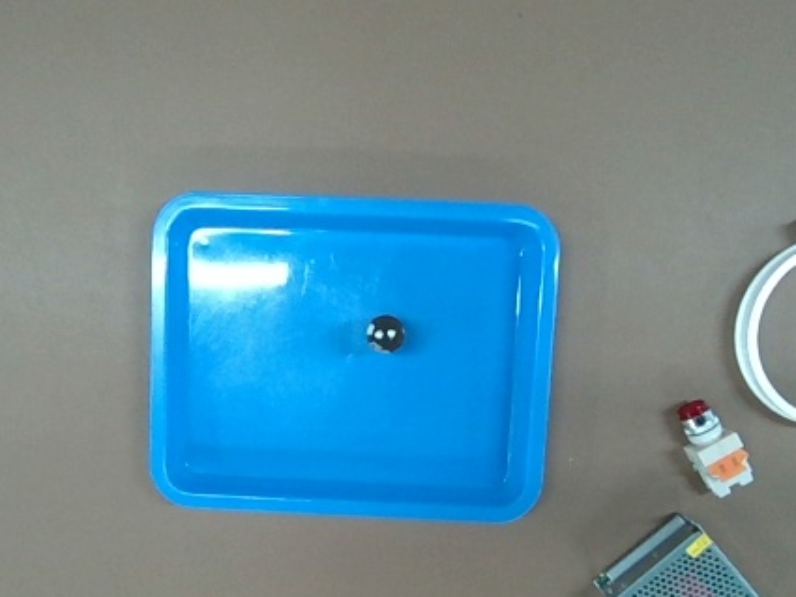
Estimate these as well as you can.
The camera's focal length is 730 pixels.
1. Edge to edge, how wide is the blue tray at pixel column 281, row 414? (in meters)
0.336 m
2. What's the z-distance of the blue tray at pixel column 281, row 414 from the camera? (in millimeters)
641 mm
